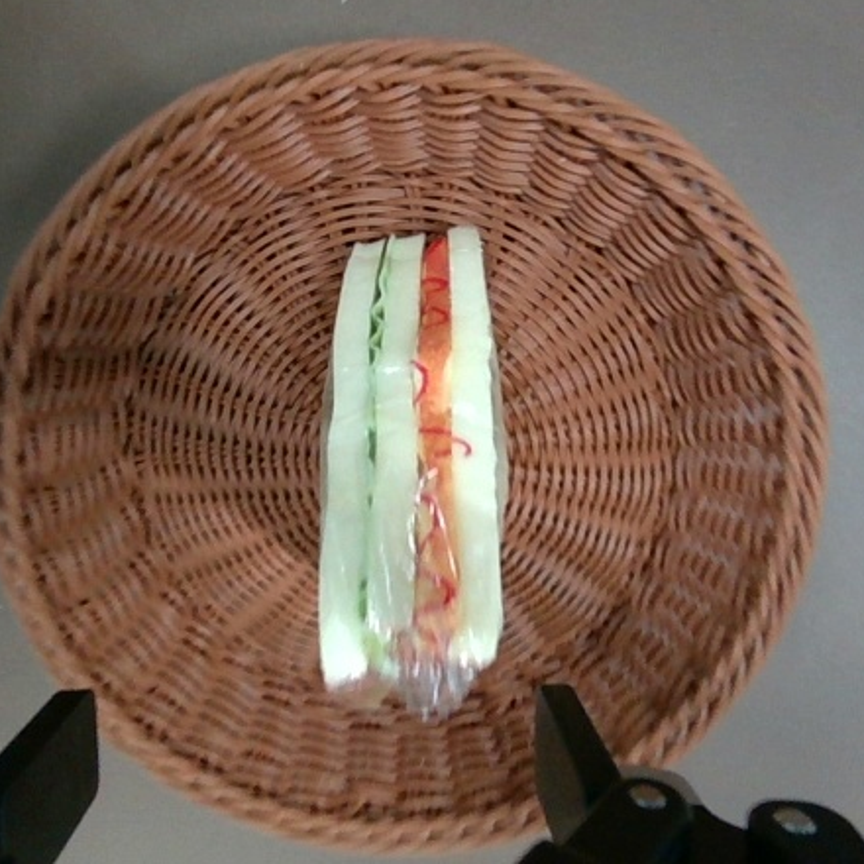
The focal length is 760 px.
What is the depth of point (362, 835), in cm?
28.6
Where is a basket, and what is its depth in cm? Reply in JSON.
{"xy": [146, 275], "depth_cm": 27.1}
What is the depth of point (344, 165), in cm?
27.1
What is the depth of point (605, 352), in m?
0.293
